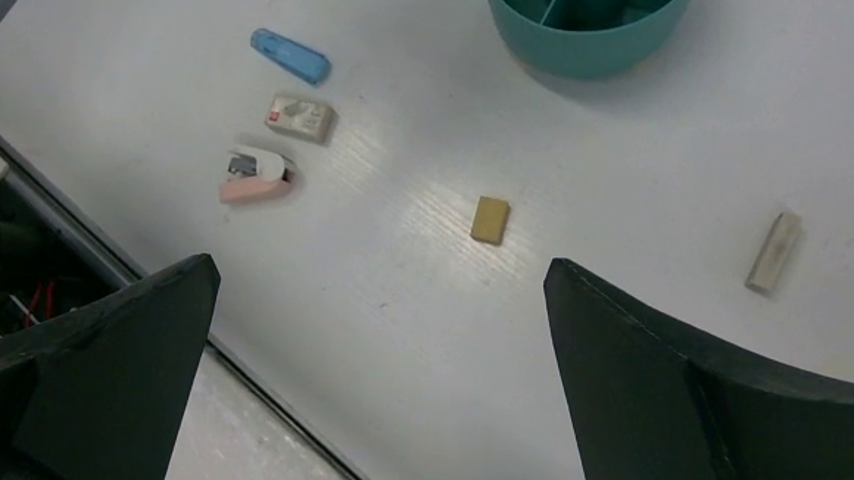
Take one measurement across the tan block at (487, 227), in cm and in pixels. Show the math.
Real span ≈ 3.5 cm
Edges: (484, 243), (495, 199)
Span in pixels = √((495 − 484)² + (243 − 199)²) = 45 px
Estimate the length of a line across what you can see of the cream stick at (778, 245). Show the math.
Real span ≈ 5.8 cm
Edges: (757, 292), (793, 214)
Span in pixels = √((793 − 757)² + (292 − 214)²) = 86 px
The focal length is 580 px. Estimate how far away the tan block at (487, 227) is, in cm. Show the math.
Depth = focal length × real span / span in pixels = 580 × 3.5 / 45 = 45.1 cm
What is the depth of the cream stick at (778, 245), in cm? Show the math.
Depth = focal length × real span / span in pixels = 580 × 5.8 / 86 = 39.1 cm
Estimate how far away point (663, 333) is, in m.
0.093
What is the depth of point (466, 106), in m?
0.477
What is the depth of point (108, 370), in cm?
9.6
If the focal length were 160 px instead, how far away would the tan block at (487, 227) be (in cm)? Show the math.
Depth = focal length × real span / span in pixels = 160 × 3.5 / 45 = 12.4 cm
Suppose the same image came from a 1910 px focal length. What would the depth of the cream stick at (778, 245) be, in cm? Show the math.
Depth = focal length × real span / span in pixels = 1910 × 5.8 / 86 = 128.8 cm
